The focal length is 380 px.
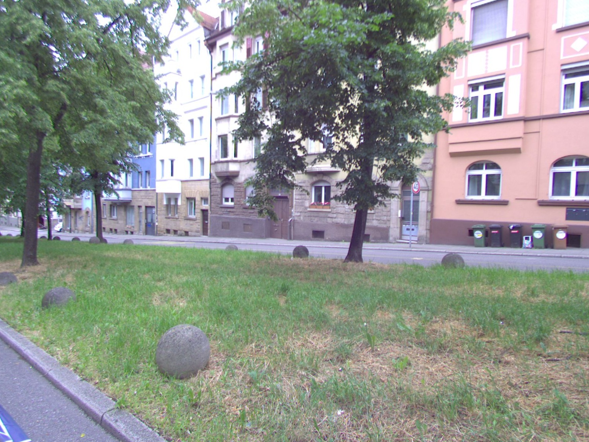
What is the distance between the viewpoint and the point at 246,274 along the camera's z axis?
7.66 meters

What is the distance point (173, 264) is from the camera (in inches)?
403

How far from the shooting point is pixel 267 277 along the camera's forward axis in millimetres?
7398

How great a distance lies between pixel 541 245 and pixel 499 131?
4766 mm

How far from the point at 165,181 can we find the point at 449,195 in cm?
2372

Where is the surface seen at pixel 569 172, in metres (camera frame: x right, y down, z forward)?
(10.79, -1.85, 14.96)

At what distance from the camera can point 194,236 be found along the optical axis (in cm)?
3162

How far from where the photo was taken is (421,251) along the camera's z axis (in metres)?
15.8

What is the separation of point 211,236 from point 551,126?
22.8 m

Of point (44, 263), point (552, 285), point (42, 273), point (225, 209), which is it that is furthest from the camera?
point (225, 209)

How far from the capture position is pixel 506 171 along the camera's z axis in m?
15.9

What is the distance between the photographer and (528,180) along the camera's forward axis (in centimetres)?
1536

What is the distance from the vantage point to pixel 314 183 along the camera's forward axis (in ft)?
75.8

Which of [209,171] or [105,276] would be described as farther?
[209,171]

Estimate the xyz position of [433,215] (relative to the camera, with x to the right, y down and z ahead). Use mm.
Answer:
(6541, -269, 17949)

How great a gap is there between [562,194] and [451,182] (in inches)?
165

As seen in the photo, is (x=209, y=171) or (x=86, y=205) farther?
(x=86, y=205)

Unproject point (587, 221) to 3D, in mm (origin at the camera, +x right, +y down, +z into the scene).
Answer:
(10847, 7, 14127)

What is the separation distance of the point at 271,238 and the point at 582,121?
58.0 feet

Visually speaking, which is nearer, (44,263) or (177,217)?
(44,263)

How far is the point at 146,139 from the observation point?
1229 cm

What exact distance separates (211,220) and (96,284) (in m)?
22.6

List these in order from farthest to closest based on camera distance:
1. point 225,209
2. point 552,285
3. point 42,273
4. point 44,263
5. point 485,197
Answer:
1. point 225,209
2. point 485,197
3. point 44,263
4. point 42,273
5. point 552,285
